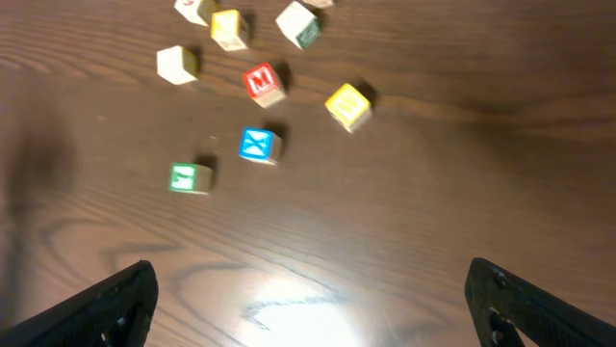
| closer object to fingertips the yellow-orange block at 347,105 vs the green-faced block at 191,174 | the yellow-orange block |
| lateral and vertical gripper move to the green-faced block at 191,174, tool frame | left 120 mm, then down 66 mm |
